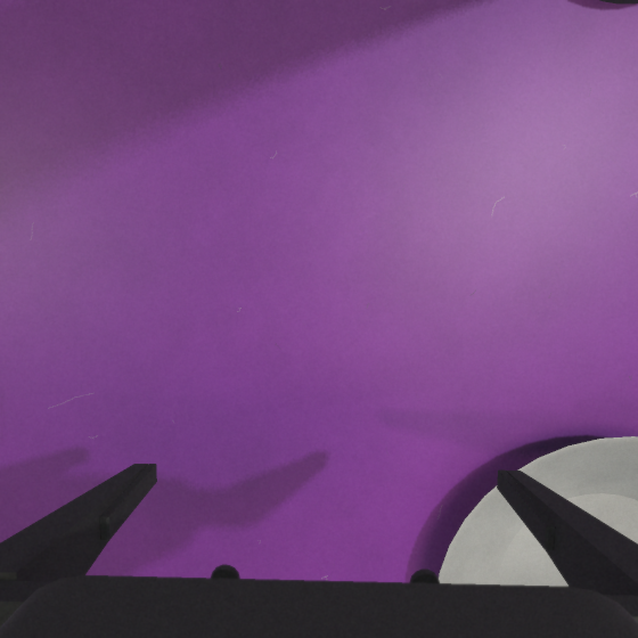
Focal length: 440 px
**Question:** Where along the depth axis is the spot at pixel [402, 443], counting from the camera? Answer in a sentence.
**Answer:** In camera coordinates, the spot at pixel [402, 443] has a depth of 23.6 centimeters.

**Question:** Could you check if the spot at pixel [548, 350] is closer to the camera than 30 centimeters? Return a boolean.
**Answer:** True

**Question:** In this picture, how far from the camera is the spot at pixel [196, 497]? Answer in a sentence.
**Answer:** Along the camera's viewing axis, the spot at pixel [196, 497] is 24.1 centimeters out.

**Question:** i need the depth for the spot at pixel [341, 311]
Answer in a sentence.
**Answer:** The spot at pixel [341, 311] lies at roughly 22.5 centimeters from the camera.

**Question:** Let me know the depth of the spot at pixel [334, 267]. Answer in a sentence.
**Answer:** In this image, the depth of the spot at pixel [334, 267] is roughly 22.2 centimeters.

**Question:** How far is the spot at pixel [263, 220] from where the picture was taken? Answer in a sentence.
**Answer:** The spot at pixel [263, 220] sits 21.8 centimeters from the camera.

**Question:** What's the distance from my viewpoint to the spot at pixel [58, 76]? Answer in a sentence.
**Answer:** The distance between the lens and the spot at pixel [58, 76] is 20.8 centimeters.

